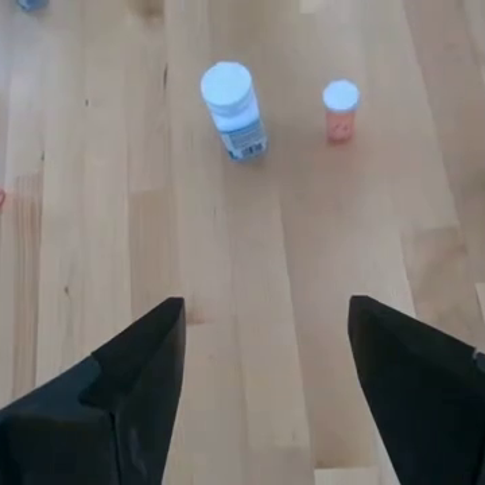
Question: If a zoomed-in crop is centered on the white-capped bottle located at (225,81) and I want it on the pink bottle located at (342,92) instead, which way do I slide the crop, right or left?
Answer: right

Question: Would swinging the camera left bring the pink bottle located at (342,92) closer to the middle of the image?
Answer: no

